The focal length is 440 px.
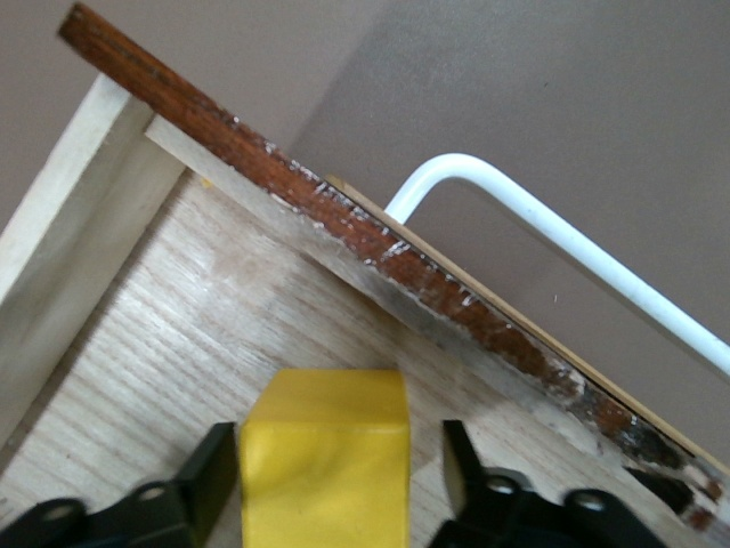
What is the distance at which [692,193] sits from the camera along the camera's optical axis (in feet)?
0.858

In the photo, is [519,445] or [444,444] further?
[519,445]

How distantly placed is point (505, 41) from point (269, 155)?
217 mm

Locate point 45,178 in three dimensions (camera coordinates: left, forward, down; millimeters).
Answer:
(84, 114, -25)

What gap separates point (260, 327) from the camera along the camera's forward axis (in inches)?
6.68

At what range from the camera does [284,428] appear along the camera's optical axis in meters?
0.120

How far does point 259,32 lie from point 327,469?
0.815ft

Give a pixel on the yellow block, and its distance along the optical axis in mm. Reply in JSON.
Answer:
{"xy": [329, 462], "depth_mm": 120}

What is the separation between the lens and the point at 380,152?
0.882ft

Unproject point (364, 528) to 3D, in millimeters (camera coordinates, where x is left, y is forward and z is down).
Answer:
(1, 123, 71)

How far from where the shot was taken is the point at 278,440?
12.0 centimetres

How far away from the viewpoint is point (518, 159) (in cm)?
26.4

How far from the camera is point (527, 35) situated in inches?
9.92

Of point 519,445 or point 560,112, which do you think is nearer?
point 519,445

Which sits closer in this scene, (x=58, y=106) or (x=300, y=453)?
(x=300, y=453)

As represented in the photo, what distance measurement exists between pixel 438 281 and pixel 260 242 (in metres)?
0.088

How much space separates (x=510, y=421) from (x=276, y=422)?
0.319 ft

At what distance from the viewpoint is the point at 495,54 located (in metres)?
0.255
